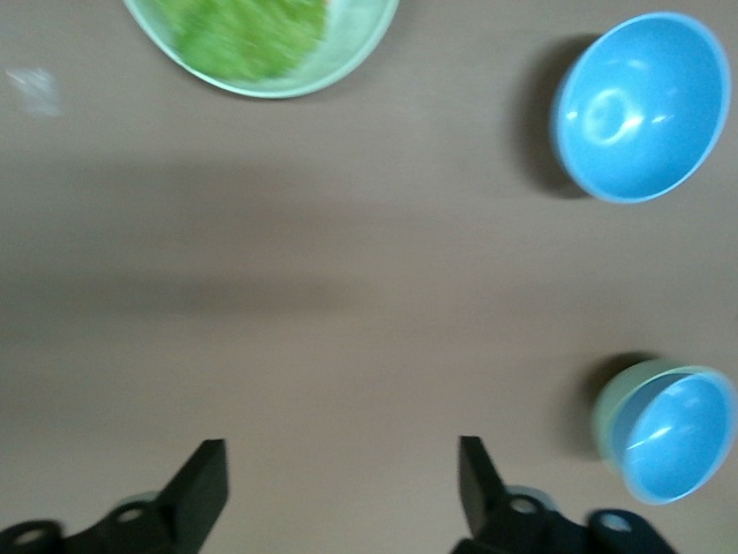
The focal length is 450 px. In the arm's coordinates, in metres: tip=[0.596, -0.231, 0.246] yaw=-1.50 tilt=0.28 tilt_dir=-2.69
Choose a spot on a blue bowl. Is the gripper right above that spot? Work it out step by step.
Blue bowl: at (639, 110)
Spot straight below the gripper: (330, 256)
Gap right in the image ≈ 0.269 m
Gap up in the image ≈ 0.120 m
Image right, in the arm's axes = (cos(yaw), sin(yaw)) = (cos(-1.50), sin(-1.50)) = (0.071, -0.997)
Image up, in the arm's axes = (-sin(yaw), cos(yaw)) = (0.997, 0.071)
Move = gap right × image right + gap up × image up = 0.269 × (0.071, -0.997) + 0.120 × (0.997, 0.071) = (0.139, -0.260) m
New position = tip + move = (0.596, -0.231) + (0.139, -0.260) = (0.735, -0.491) m
Distance to move = √(0.139² + (-0.260)²) = 0.295 m
Lined up (within 0.02 m)? 0.295 ≥ 0.02, so no
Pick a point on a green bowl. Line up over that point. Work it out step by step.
Green bowl: at (358, 22)
Spot straight below the gripper: (330, 256)
Gap right in the image ≈ 0.028 m
Gap up in the image ≈ 0.185 m
Image right, in the arm's axes = (cos(yaw), sin(yaw)) = (cos(-1.50), sin(-1.50)) = (0.071, -0.997)
Image up, in the arm's axes = (-sin(yaw), cos(yaw)) = (0.997, 0.071)
Move = gap right × image right + gap up × image up = 0.028 × (0.071, -0.997) + 0.185 × (0.997, 0.071) = (0.186, -0.015) m
New position = tip + move = (0.596, -0.231) + (0.186, -0.015) = (0.782, -0.246) m
Distance to move = √(0.186² + (-0.015)²) = 0.187 m
Already lined up (within 0.02 m)? 0.187 ≥ 0.02, so no
